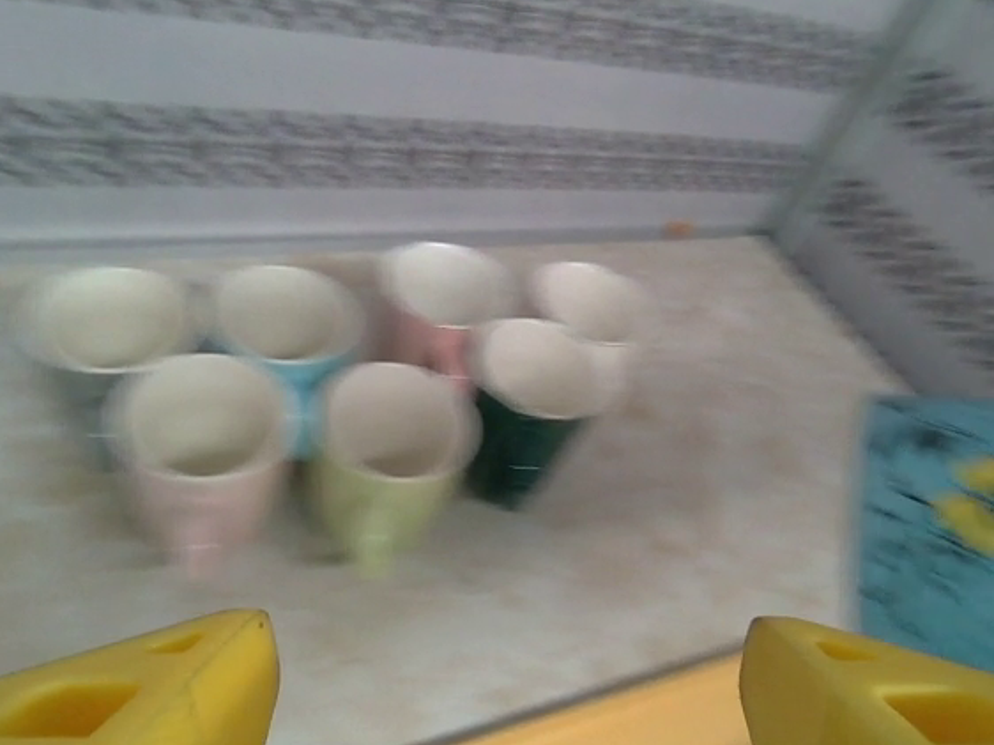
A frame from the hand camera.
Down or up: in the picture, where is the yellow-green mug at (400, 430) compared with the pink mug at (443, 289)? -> down
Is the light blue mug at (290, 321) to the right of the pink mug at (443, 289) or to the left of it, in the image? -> left
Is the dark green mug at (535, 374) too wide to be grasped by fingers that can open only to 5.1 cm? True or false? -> true
